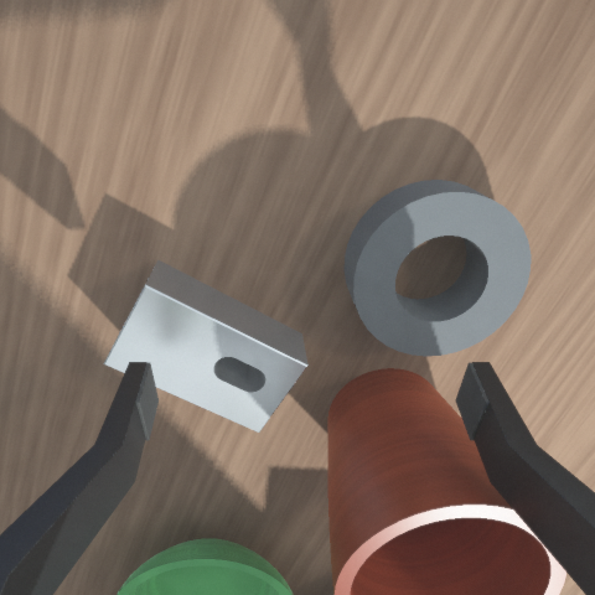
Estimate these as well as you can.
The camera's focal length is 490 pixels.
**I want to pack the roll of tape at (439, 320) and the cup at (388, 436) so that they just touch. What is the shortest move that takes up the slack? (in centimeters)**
1.5

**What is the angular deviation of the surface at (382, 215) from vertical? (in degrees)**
1

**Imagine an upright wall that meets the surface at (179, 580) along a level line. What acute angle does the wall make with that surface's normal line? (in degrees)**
0

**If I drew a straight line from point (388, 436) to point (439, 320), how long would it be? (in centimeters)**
4.5

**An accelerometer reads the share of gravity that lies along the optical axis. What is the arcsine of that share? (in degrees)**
65

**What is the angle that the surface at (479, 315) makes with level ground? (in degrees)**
0

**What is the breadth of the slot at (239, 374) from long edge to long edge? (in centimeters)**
1.1

